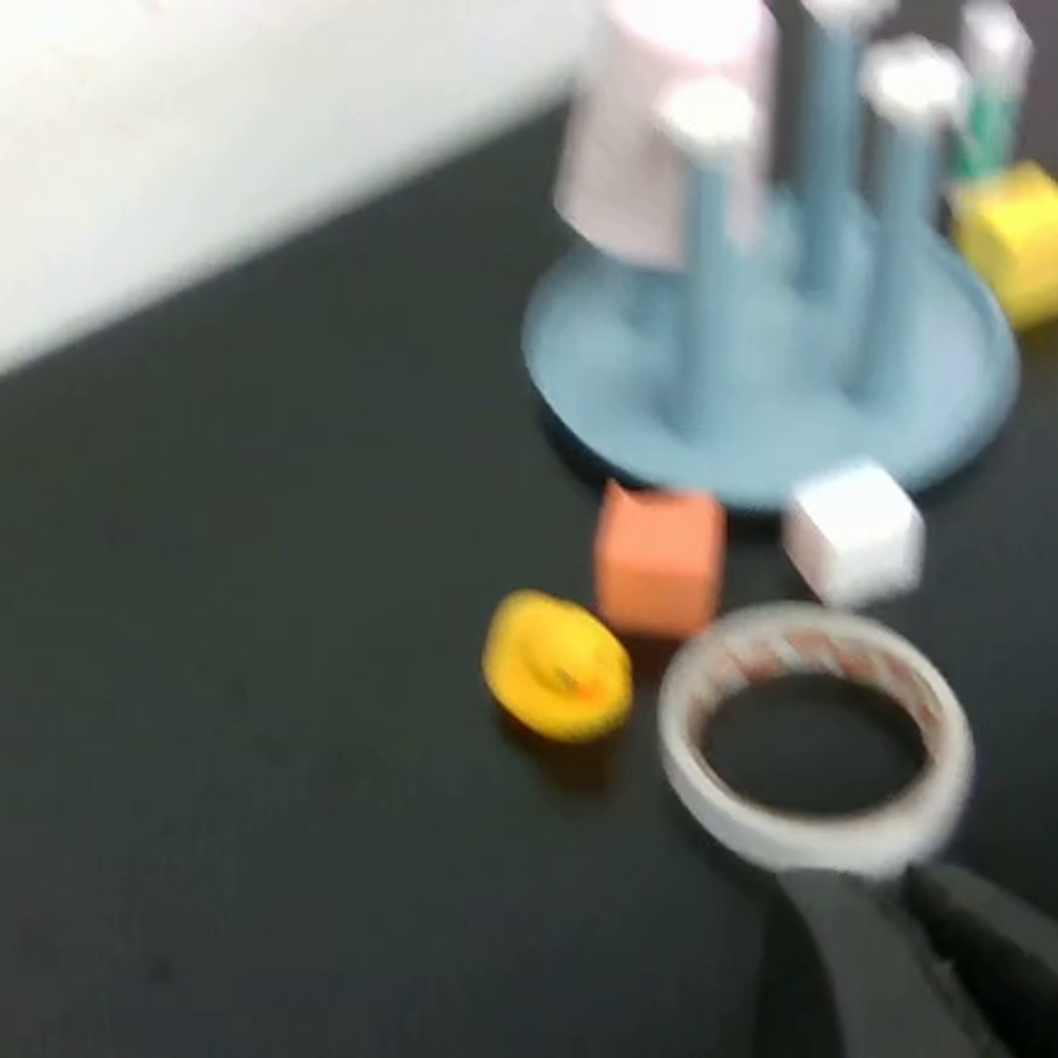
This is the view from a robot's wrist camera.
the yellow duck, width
Edge to edge, the yellow duck spans 53 mm.
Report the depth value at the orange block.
The orange block sits 536 mm from the camera.
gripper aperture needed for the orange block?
The orange block measures 46 mm across.
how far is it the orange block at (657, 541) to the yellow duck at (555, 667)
From the orange block at (657, 541) to the yellow duck at (555, 667) it is 69 mm.
